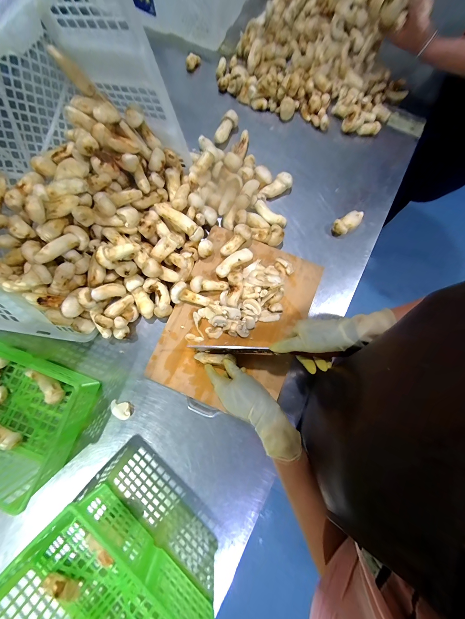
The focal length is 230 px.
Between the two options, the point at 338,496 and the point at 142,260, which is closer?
the point at 338,496

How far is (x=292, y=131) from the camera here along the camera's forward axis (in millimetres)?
635

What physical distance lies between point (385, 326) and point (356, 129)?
581mm

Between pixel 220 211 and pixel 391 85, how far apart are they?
604 mm

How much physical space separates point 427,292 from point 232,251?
1.442 m

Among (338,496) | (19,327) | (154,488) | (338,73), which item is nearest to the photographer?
(338,496)

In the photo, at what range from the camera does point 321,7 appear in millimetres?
683

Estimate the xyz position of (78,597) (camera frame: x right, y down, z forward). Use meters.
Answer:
(-0.276, 0.516, 0.410)

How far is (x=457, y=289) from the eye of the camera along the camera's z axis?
0.234 metres

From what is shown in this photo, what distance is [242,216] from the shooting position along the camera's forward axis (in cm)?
52.2

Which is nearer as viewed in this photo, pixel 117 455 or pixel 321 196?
pixel 117 455

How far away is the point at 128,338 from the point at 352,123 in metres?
0.773

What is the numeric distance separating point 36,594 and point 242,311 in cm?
63.1

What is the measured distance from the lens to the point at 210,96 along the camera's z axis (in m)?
0.667

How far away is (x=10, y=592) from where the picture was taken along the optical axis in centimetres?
39.1

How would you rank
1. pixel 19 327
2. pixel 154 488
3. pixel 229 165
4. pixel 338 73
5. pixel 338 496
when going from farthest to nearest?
pixel 338 73, pixel 229 165, pixel 154 488, pixel 19 327, pixel 338 496

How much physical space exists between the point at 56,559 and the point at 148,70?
34.86 inches

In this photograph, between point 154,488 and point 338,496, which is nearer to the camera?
point 338,496

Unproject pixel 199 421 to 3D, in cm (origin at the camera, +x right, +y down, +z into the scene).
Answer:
(-6.8, 23.4, 47.8)

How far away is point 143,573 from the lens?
357 mm

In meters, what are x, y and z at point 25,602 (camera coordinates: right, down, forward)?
(-0.355, 0.504, 0.394)

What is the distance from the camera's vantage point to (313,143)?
63.9 cm

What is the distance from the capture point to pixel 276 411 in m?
0.361
